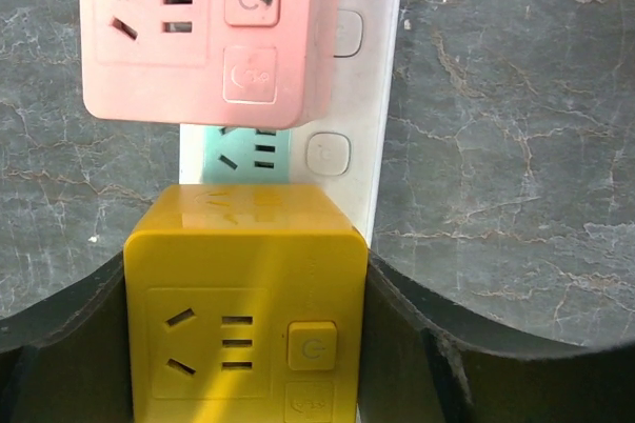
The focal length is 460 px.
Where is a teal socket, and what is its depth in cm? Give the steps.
Pixel: (251, 154)
Edges: (203, 155), (290, 158)
Apparent span = sqrt((290 - 203)^2 + (158 - 155)^2) = 87 px
Actual span ≈ 3.4 cm
Distance = focal length * actual span / apparent span = 460 * 3.4 / 87 = 18.0 cm
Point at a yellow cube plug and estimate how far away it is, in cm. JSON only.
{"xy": [246, 328], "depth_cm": 11.0}
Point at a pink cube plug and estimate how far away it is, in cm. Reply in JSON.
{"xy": [202, 27], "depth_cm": 10.7}
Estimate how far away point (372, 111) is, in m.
0.159
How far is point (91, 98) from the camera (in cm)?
11.9
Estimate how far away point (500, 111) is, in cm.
17.5
